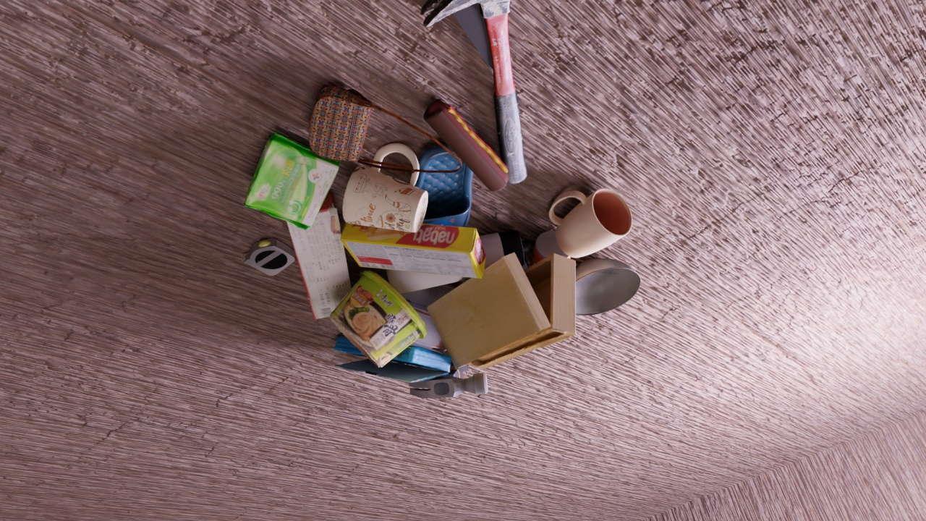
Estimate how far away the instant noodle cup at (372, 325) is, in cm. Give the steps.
Opposite edges: (360, 273), (426, 334)
Actual span ≈ 14.2 cm
Span in the image = sqrt((426 - 360)^2 + (334 - 273)^2) = 90 px
Focal length ≈ 660 px
Distance = focal length * actual span / span in the image = 660 * 14.2 / 90 = 104.1 cm
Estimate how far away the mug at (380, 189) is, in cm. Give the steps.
Opposite edges: (391, 142), (392, 230)
Actual span ≈ 11.9 cm
Span in the image = sqrt((392 - 391)^2 + (230 - 142)^2) = 88 px
Distance = focal length * actual span / span in the image = 660 * 11.9 / 88 = 89.2 cm
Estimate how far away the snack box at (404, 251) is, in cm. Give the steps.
Opposite edges: (342, 242), (484, 253)
Actual span ≈ 20.8 cm
Span in the image = sqrt((484 - 342)^2 + (253 - 242)^2) = 142 px
Distance = focal length * actual span / span in the image = 660 * 20.8 / 142 = 96.7 cm
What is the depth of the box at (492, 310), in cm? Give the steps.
Opposite edges: (432, 320), (575, 267)
Actual span ≈ 24.6 cm
Span in the image = sqrt((575 - 432)^2 + (320 - 267)^2) = 153 px
Distance = focal length * actual span / span in the image = 660 * 24.6 / 153 = 106.1 cm
